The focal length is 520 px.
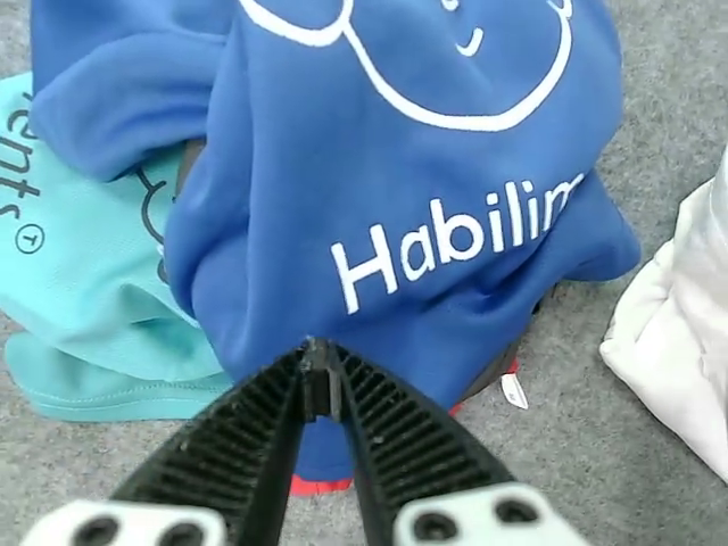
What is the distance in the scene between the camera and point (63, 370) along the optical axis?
223 mm

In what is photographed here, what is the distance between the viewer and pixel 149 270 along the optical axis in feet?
0.650

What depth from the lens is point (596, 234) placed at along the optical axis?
17.3cm

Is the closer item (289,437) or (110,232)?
(289,437)

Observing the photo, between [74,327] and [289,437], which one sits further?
[74,327]

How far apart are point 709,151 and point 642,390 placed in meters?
0.110

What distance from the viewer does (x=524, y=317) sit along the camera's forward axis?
0.169 meters

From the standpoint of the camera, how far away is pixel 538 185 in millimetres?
149

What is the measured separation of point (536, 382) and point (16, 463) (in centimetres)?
25.6

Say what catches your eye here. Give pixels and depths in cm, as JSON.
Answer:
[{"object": "teal shirt", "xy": [79, 284], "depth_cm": 20.3}, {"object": "crumpled blue shirt", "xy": [398, 171], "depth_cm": 13.4}]

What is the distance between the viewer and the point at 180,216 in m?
0.138

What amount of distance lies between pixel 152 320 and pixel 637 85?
0.228 meters

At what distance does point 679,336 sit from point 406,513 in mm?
212

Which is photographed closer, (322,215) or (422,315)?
(322,215)

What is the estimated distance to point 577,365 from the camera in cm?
24.3

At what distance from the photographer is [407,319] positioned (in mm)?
153

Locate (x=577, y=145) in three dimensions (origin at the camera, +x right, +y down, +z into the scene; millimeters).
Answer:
(68, -37, 156)

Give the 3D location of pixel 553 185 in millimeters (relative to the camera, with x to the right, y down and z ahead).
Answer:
(58, -24, 151)
